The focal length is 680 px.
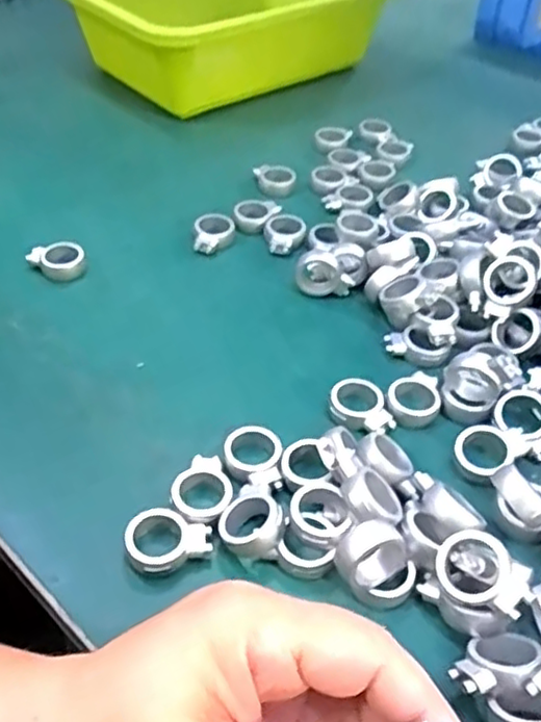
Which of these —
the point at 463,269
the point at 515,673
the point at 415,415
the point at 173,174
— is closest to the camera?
the point at 515,673

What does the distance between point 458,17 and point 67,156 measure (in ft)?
1.829

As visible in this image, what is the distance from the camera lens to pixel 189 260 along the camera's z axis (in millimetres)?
415

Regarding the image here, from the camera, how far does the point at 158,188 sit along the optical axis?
0.473 meters

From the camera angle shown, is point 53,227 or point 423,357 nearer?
point 423,357

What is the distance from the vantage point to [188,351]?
0.356 meters

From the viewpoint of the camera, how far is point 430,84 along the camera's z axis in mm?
610

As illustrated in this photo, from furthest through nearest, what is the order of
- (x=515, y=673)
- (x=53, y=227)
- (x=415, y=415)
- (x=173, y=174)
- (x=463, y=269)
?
1. (x=173, y=174)
2. (x=53, y=227)
3. (x=463, y=269)
4. (x=415, y=415)
5. (x=515, y=673)

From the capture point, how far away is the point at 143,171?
0.488m

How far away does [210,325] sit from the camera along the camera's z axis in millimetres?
372

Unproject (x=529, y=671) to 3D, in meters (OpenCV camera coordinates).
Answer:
(0.085, 0.102, 0.222)

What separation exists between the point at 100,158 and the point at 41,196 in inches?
2.73

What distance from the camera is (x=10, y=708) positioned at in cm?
17.8

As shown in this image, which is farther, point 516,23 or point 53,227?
point 516,23

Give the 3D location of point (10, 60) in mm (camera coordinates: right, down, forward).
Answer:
(-248, -287, 653)

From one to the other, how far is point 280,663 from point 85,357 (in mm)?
215

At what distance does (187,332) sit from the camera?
0.366 m

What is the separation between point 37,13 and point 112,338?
0.563 m

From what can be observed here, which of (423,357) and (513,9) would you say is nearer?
(423,357)

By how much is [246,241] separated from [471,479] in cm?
21.1

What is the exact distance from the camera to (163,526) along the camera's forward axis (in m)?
0.276

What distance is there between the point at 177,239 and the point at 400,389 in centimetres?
17.6

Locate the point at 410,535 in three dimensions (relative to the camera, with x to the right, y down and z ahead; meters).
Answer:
(0.054, 0.068, 0.263)
